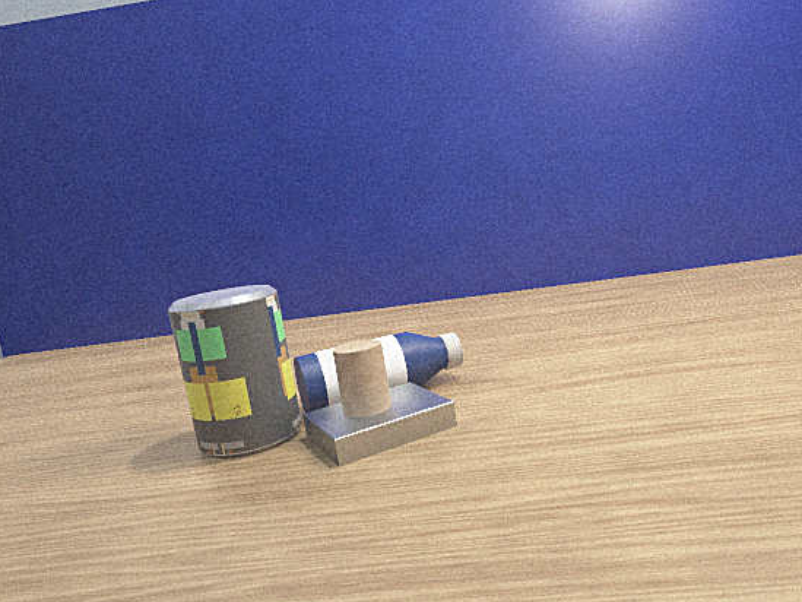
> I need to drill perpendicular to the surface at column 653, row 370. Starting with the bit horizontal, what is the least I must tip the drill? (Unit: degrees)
90 deg
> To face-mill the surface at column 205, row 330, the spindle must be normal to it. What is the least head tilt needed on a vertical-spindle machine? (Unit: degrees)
90 deg
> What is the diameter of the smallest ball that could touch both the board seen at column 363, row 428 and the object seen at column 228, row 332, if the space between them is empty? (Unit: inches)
0.3 inches
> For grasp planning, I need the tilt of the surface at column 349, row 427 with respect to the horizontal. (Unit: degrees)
2 deg
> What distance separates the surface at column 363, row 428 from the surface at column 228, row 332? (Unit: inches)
4.3 inches
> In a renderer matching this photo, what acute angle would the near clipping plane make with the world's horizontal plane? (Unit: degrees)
81 deg
